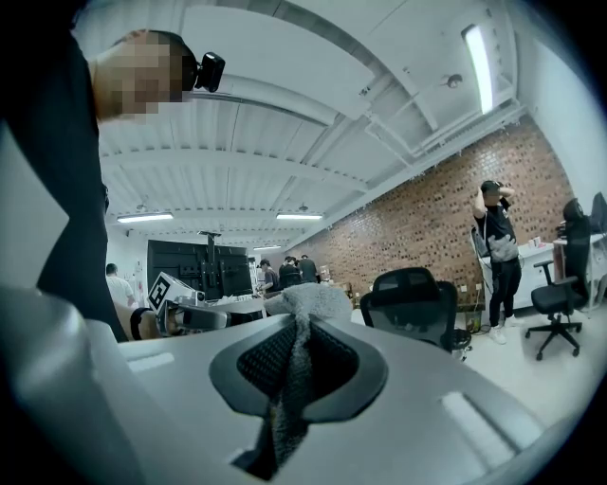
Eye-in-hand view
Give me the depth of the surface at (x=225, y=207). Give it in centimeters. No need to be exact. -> 290
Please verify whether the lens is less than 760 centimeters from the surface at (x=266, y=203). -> yes
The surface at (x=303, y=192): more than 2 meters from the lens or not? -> yes
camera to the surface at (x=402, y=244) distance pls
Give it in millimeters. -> 2372
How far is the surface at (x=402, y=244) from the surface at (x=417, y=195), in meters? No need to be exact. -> 0.94
